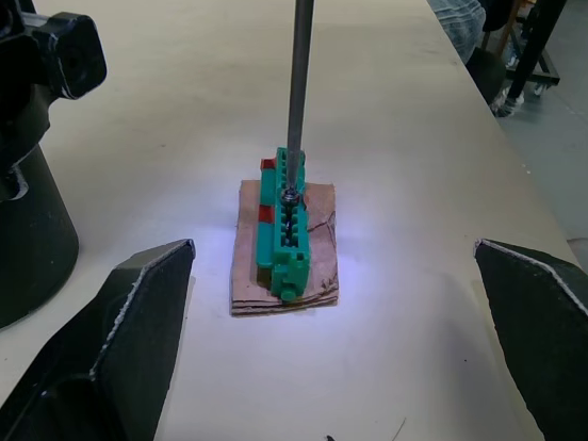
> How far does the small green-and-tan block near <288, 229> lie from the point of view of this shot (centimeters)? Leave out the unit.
10.8
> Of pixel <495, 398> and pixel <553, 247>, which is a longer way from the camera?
pixel <553, 247>
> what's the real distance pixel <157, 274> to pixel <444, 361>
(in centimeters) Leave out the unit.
7.0
